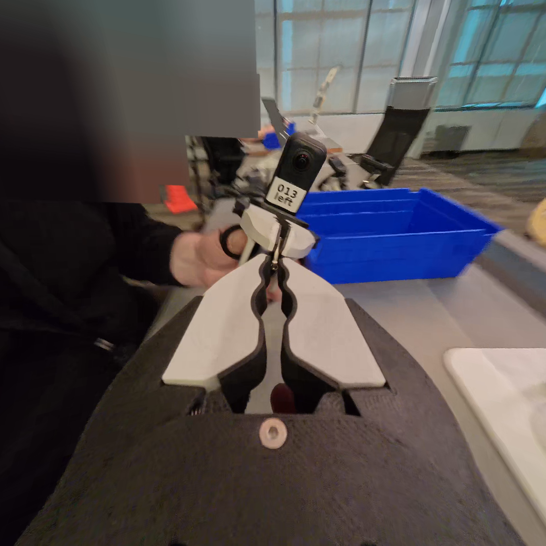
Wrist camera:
The camera sees the point at (436, 73) at a depth of 399.4 centimetres.
Of the point at (542, 235) and the point at (426, 208), the camera is closer to the point at (542, 235).
The point at (349, 337) sits 7.8 centimetres from the camera.
When the point at (446, 56) and the point at (441, 241) are compared by distance to the camera, the closer is the point at (441, 241).
